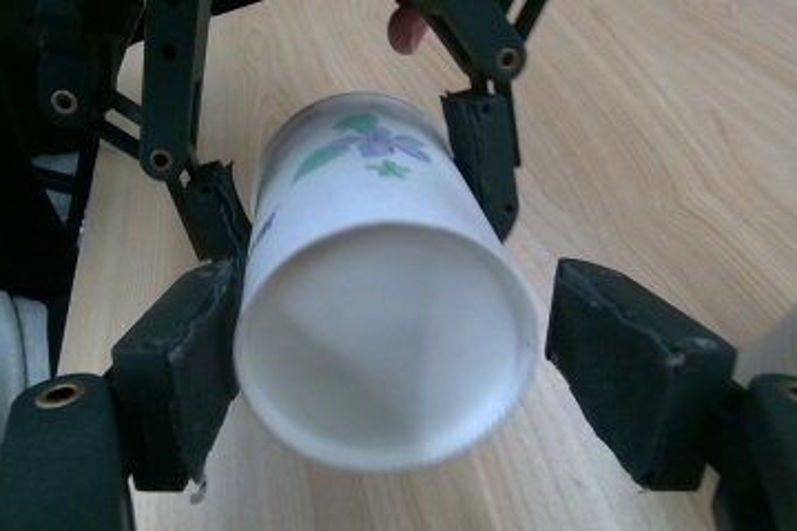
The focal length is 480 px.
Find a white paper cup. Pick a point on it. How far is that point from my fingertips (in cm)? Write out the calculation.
Where the fingertips would meet: pixel (395, 293), depth: about 11.2 cm
White paper cup: pixel (386, 337), depth: about 7.6 cm
Forward = object depth - fingertip depth = 7.6 - 11.2 = -3.6 cm
Right of the fingertips: about -0.4 cm
Down from the fingertips: about 0.5 cm
Distance = sqrt(forward^2 + right^2 + down^2) = sqrt((-3.6)^2 + (-0.4)^2 + 0.5^2) = 3.7 cm
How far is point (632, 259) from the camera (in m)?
0.205
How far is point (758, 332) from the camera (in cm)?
17.7
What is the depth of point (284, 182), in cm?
9.0
